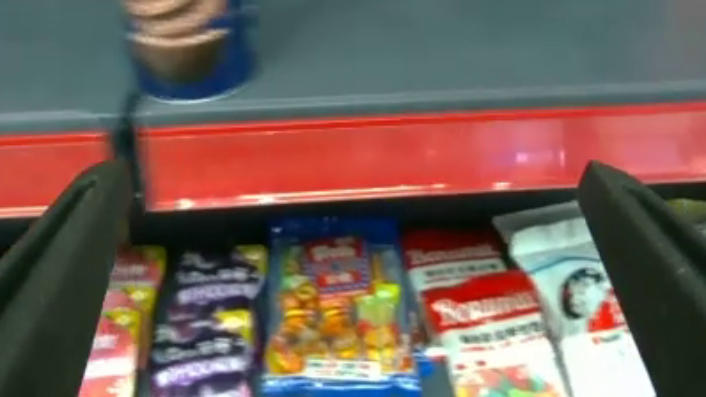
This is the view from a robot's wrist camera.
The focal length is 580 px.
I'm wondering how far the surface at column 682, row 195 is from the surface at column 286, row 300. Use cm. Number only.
55.8
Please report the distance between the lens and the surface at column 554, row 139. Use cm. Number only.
29.0
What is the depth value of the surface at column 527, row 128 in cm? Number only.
28.7
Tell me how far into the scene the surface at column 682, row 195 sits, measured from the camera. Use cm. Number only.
81.6
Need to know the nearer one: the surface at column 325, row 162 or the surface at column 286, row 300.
surface at column 325, row 162
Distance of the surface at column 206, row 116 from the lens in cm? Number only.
27.2
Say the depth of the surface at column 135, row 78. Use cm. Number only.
28.6
